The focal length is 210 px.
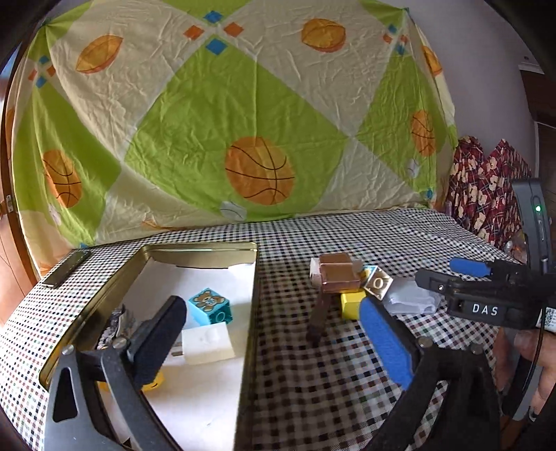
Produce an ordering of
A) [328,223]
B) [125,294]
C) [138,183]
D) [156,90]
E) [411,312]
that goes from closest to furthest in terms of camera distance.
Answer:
[411,312] < [125,294] < [156,90] < [138,183] < [328,223]

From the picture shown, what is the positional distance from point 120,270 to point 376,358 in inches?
13.16

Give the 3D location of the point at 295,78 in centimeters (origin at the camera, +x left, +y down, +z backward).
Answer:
(-5.4, -35.5, -37.8)

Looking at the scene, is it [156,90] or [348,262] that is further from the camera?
[156,90]

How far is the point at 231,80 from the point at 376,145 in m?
0.40

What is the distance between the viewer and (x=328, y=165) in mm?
478

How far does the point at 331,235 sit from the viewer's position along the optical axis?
1.439 ft

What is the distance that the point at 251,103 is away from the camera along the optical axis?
382 millimetres

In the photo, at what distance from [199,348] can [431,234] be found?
524mm

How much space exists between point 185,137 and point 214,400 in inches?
17.32

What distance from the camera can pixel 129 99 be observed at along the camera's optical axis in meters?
0.30

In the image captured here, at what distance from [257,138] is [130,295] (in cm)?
37.9

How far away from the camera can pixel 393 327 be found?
0.07 meters

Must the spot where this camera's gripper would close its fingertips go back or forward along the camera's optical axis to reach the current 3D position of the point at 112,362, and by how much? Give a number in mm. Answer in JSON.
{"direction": "back", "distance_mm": 80}

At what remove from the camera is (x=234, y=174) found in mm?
437

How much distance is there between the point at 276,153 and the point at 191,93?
23.1 centimetres

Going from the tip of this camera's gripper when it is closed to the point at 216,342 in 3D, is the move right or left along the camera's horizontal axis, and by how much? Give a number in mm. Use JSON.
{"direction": "left", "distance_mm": 50}

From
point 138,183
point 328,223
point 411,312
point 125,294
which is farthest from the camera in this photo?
point 328,223

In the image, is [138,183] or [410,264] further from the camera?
[138,183]

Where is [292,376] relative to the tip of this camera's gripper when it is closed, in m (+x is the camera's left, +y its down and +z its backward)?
(-0.018, 0.088, -0.028)

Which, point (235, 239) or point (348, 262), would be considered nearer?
point (348, 262)

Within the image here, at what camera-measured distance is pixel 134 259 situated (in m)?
0.28

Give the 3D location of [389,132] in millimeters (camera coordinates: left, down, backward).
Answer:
(-329, -294, -475)

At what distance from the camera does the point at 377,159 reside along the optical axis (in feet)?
1.64

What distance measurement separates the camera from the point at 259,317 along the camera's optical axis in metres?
0.24

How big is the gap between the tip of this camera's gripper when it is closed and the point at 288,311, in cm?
12.9

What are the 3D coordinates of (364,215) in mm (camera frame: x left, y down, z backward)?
(-249, -58, -533)
